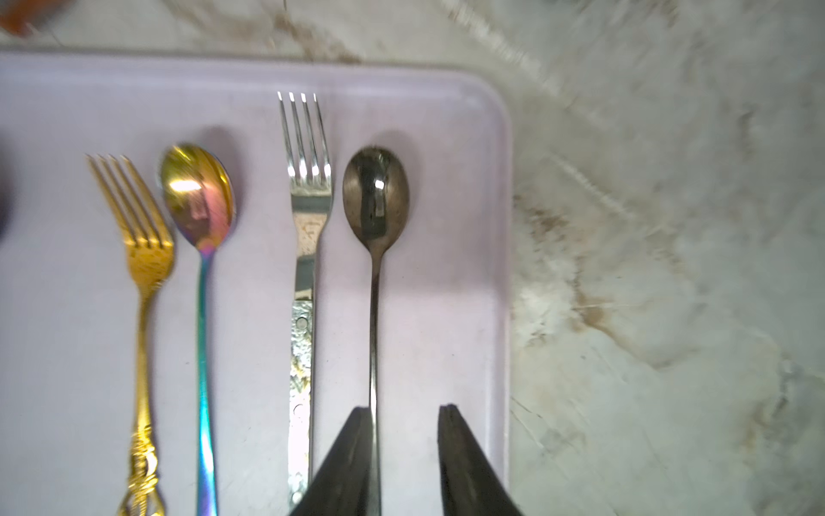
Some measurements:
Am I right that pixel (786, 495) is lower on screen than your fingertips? yes
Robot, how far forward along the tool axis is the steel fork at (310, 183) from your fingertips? 111 mm
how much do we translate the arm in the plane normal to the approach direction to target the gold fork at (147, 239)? left 151 mm, up 22 mm
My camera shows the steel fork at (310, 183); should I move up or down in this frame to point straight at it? up
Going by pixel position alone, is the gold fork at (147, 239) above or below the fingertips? above
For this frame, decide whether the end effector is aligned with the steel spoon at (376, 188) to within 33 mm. no
